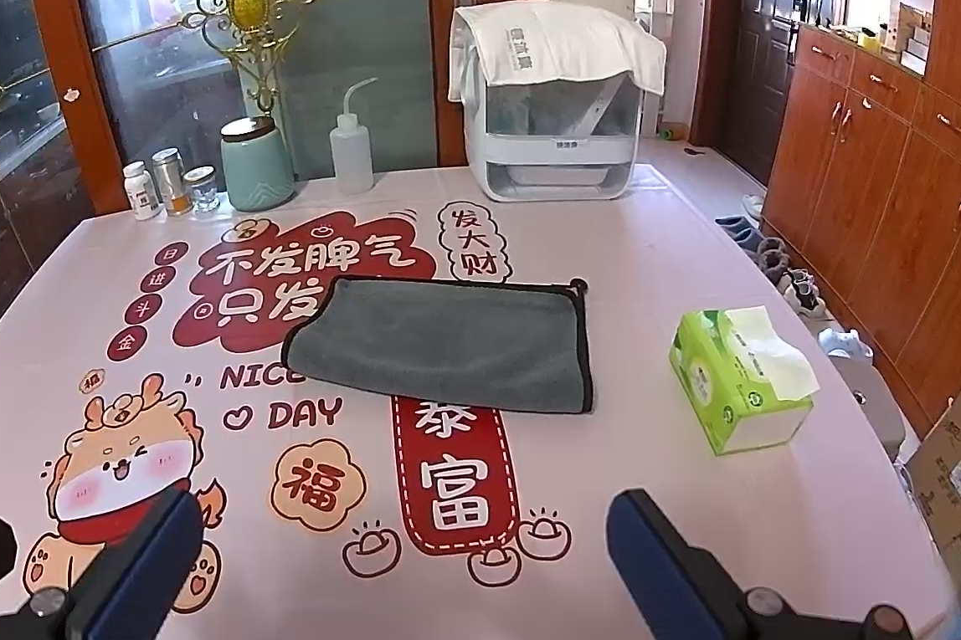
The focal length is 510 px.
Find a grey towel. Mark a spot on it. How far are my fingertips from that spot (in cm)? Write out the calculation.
Where the fingertips would meet: at (408, 487), depth ≈ 12.9 cm
Grey towel: at (455, 342), depth ≈ 51.8 cm
Ahead = object depth - fingertip depth = 51.8 - 12.9 = 38.9 cm
Right of the fingertips ≈ 5.1 cm
Down from the fingertips ≈ -4.0 cm
Distance = √(ahead² + right² + down²) = √(38.9² + 5.1² + (-4.0)²) = 39.4 cm
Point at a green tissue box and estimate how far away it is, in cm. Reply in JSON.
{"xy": [748, 384], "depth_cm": 36.8}
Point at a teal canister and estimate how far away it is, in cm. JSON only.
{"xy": [260, 180], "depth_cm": 75.3}
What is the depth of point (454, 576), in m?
0.347
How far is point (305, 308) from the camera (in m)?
0.591
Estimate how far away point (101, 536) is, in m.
0.376
